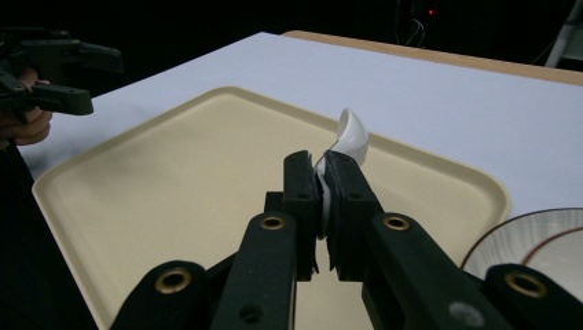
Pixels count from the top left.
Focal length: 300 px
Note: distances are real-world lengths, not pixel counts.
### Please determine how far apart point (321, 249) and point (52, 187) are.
29.3 cm.

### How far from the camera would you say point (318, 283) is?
19.7 cm.

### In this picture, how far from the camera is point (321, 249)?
21.7 cm.

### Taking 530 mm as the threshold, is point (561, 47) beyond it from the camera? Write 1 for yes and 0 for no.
1

